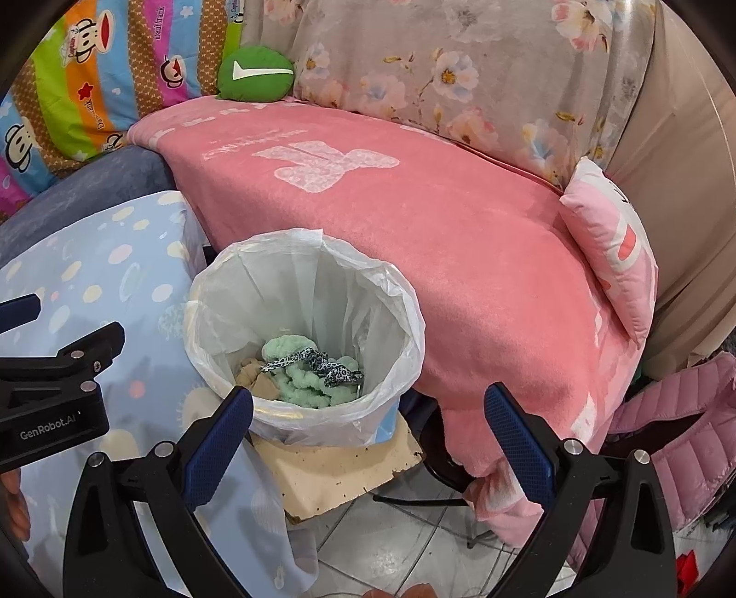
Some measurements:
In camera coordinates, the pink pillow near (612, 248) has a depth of 15.4 inches.
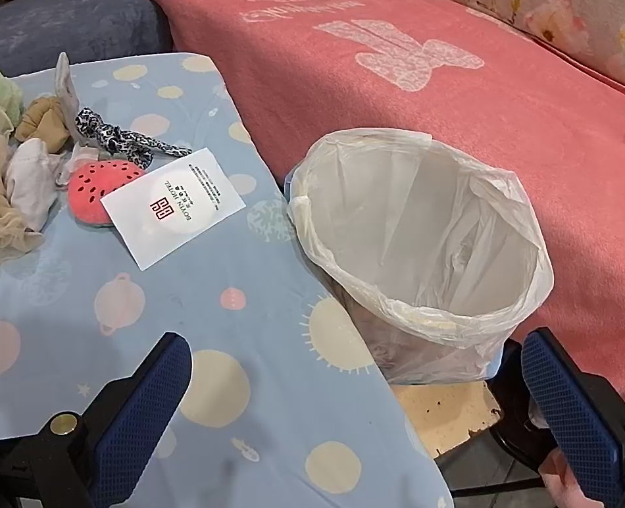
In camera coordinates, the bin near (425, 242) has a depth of 19.6 inches.
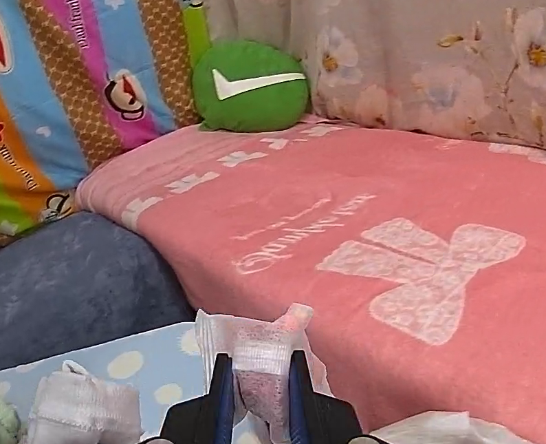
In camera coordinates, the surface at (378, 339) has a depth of 16.9 inches.
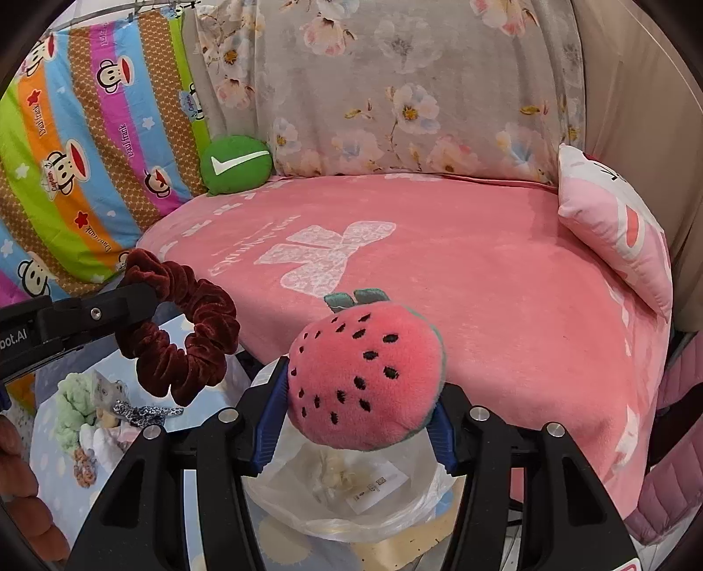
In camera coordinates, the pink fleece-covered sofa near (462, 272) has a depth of 16.1 inches.
